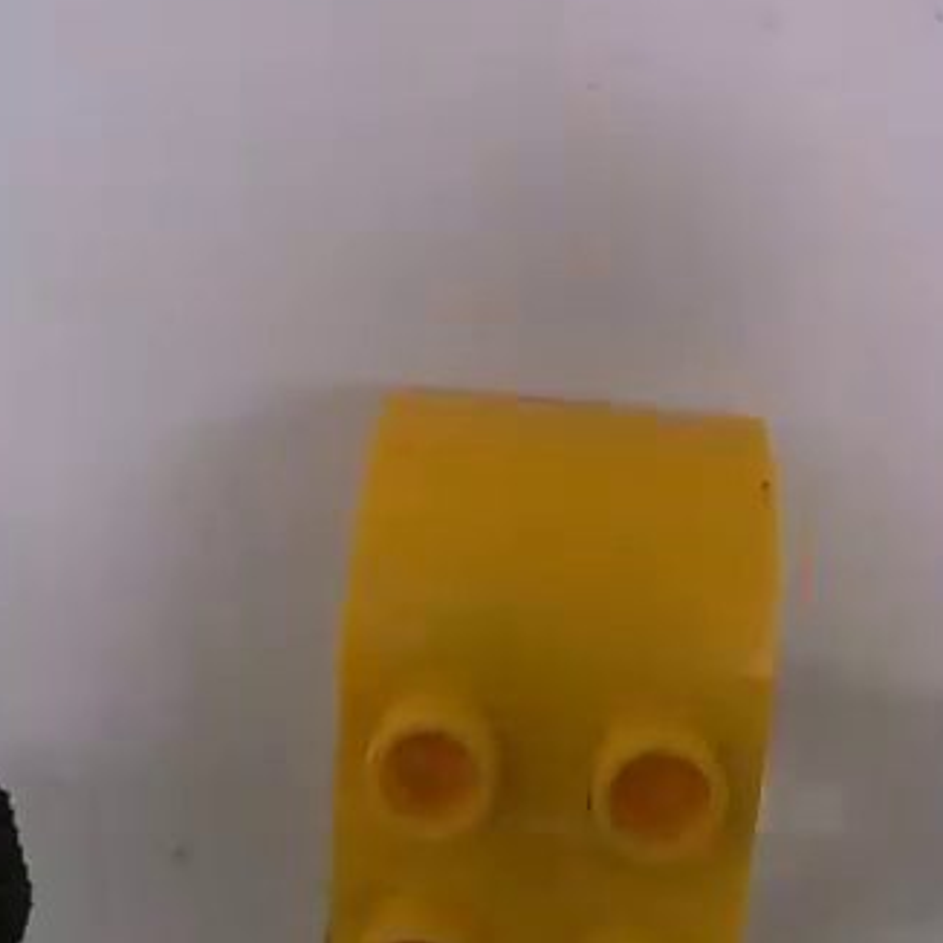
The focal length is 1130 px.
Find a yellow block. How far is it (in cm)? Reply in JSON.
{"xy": [565, 568], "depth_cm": 8.1}
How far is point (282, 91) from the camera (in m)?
0.096
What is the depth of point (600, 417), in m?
0.095
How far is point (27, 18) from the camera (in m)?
0.095
